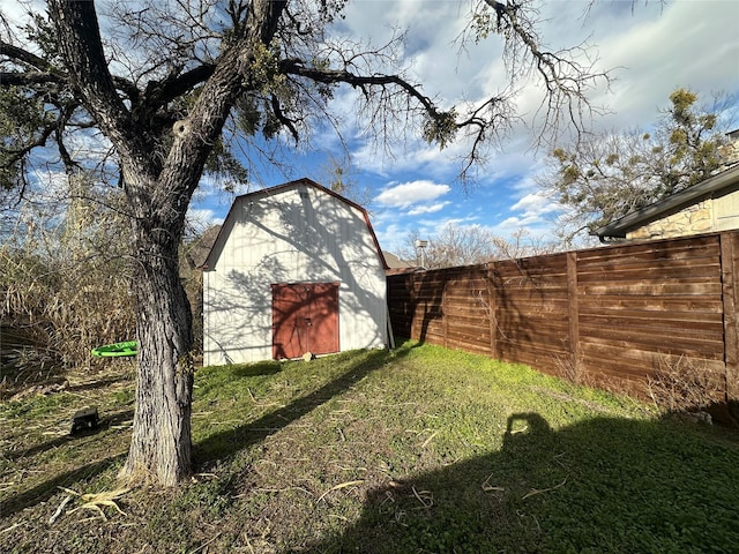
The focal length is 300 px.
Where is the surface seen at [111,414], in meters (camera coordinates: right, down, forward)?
(-3.77, 2.02, 4.44)

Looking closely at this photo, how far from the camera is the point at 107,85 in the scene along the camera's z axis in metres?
2.68

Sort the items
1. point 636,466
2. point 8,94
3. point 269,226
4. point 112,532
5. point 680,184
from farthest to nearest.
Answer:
1. point 680,184
2. point 269,226
3. point 8,94
4. point 636,466
5. point 112,532

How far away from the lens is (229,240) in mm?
7375

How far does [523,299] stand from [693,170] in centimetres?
1276

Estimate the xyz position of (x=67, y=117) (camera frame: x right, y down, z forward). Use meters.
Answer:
(-5.12, -2.71, 5.15)

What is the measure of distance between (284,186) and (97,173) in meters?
3.65

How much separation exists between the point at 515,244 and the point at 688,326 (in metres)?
5.38

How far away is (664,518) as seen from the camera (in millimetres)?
2082

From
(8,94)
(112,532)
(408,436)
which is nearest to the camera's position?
(112,532)

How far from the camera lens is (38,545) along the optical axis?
2.12 m

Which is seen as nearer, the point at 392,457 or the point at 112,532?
the point at 112,532

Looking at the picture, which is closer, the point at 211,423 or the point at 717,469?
the point at 717,469

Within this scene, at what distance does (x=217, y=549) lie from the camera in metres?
2.06

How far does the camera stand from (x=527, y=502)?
2.37 metres

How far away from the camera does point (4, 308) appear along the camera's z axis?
5785mm

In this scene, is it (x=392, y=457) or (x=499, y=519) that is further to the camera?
(x=392, y=457)

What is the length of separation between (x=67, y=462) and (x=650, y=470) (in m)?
5.61

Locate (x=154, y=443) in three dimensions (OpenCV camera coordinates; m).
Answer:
(-1.91, 1.48, 2.69)

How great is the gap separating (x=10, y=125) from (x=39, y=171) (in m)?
0.98

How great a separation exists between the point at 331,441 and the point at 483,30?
5739 millimetres

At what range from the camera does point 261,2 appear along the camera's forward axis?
122 inches

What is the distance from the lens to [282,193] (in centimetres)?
777
